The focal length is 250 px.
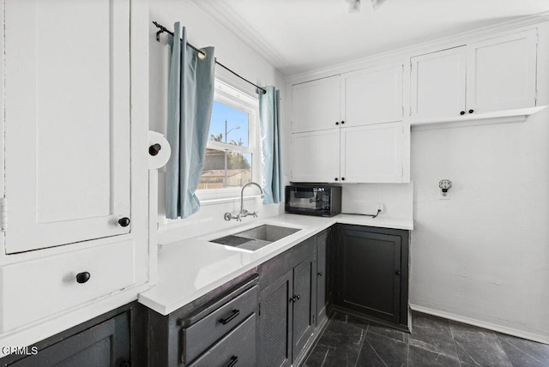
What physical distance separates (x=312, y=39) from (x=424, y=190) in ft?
6.06

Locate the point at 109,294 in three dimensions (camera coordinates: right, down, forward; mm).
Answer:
(-557, 375, 827)

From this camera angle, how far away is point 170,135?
1.48m

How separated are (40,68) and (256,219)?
76.0 inches

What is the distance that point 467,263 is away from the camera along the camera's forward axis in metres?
2.36

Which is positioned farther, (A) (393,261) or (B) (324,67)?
(B) (324,67)

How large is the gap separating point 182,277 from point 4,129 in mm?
759

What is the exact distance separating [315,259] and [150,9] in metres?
2.07

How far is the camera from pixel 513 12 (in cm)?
182

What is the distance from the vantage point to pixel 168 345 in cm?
86

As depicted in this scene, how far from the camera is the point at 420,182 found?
2543mm

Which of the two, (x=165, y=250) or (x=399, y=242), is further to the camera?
(x=399, y=242)

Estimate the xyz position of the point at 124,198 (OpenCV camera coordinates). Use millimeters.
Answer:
(-534, 54, 874)

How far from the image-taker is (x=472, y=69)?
6.79 feet

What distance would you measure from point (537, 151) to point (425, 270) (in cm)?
143

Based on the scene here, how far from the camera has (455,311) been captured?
2396 millimetres

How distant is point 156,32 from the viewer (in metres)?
1.49

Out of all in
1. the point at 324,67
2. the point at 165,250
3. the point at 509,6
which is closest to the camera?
the point at 165,250

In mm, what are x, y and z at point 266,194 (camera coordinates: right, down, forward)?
(-81, 106, 2430)

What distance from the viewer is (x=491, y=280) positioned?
2266 mm

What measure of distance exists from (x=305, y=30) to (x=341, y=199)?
1791 millimetres

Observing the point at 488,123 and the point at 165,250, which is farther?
the point at 488,123

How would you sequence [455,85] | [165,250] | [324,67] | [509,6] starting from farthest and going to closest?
[324,67] → [455,85] → [509,6] → [165,250]
